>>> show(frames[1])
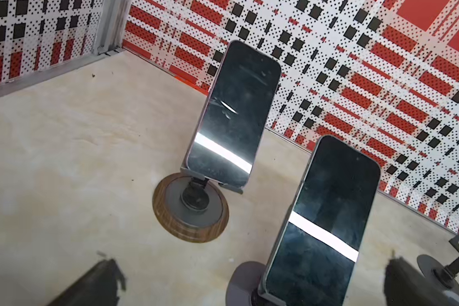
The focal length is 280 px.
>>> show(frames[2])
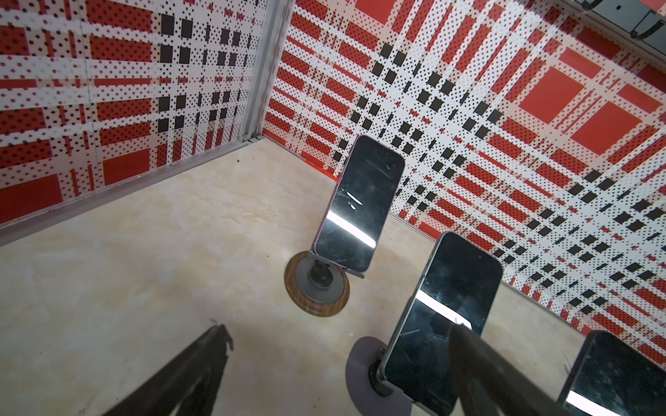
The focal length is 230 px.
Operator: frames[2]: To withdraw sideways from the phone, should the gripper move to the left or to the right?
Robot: left
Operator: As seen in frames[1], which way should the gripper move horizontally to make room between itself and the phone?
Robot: left
